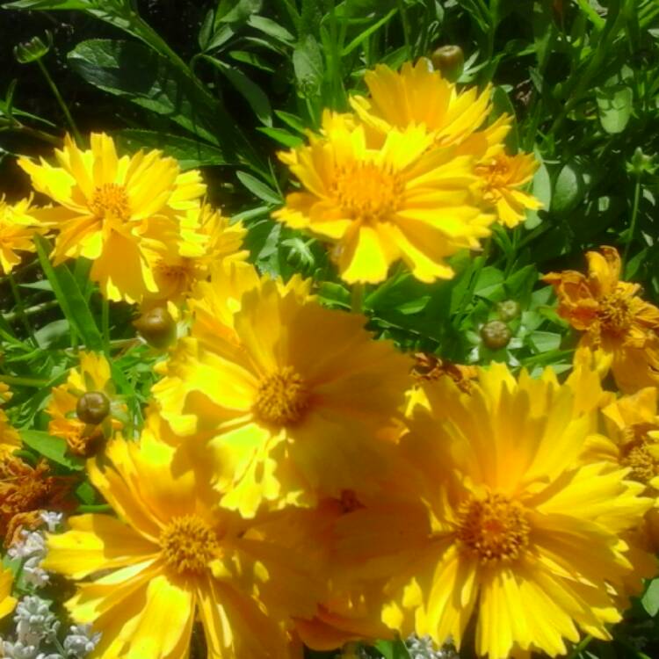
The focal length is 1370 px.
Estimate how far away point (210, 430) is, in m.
0.266
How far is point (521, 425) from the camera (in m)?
0.276
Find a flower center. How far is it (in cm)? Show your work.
Pixel: (493, 528)
Edge pixels: (458, 514), (528, 543)
Size in pixels = sqrt((528 - 458)^2 + (543 - 514)^2) = 76 px
Physical size: about 1.6 cm
Depth = focal length * physical size / size in pixels = 1370 * 1.6 / 76 = 28.8 cm
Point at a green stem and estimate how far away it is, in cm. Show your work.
Pixel: (633, 218)
Edge pixels: (626, 264), (640, 175)
Size in pixels = sqrt((640 - 626)^2 + (264 - 175)^2) = 90 px
Physical size: about 2.5 cm
Depth = focal length * physical size / size in pixels = 1370 * 2.5 / 90 = 38.1 cm
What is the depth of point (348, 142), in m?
0.277
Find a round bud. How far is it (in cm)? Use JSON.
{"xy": [156, 327], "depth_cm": 30.8}
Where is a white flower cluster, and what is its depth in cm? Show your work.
Pixel: (34, 550)
Edge pixels: (26, 582), (45, 512)
Size in pixels = sqrt((45 - 26)^2 + (582 - 512)^2) = 73 px
Physical size: about 1.9 cm
Depth = focal length * physical size / size in pixels = 1370 * 1.9 / 73 = 35.7 cm
